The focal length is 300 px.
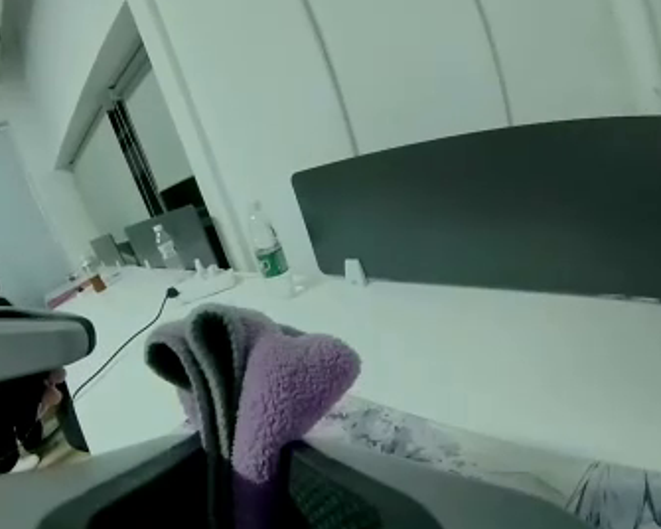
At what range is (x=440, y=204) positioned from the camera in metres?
0.48

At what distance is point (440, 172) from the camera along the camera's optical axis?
45.5 cm

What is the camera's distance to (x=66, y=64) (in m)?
1.04

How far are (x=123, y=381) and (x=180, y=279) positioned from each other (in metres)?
0.60

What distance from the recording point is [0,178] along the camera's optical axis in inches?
59.20

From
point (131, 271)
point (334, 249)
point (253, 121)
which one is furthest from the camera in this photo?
point (131, 271)

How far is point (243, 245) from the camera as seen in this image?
3.159 feet

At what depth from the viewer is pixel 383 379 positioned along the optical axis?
15.05 inches

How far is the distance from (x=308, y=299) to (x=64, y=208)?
2.68 m

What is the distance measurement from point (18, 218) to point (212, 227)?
2.31m

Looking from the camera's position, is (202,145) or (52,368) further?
(202,145)

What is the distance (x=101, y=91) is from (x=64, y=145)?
0.79 m

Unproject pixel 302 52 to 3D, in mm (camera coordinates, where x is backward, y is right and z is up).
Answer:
(-583, -37, 459)

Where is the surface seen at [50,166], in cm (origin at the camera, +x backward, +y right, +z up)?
(-183.0, -237.9, 94.2)

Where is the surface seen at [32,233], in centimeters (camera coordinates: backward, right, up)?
(-174.5, -249.9, 32.5)

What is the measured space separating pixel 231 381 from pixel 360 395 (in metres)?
0.31

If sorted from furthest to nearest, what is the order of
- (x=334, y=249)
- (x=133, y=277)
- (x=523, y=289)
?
1. (x=133, y=277)
2. (x=334, y=249)
3. (x=523, y=289)

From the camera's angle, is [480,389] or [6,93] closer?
[480,389]

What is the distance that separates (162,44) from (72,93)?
102.2 cm

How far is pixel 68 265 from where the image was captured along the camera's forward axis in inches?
78.08

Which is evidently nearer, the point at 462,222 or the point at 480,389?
the point at 480,389

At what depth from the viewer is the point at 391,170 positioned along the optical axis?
0.49 metres

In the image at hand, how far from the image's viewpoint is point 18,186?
64.28 inches
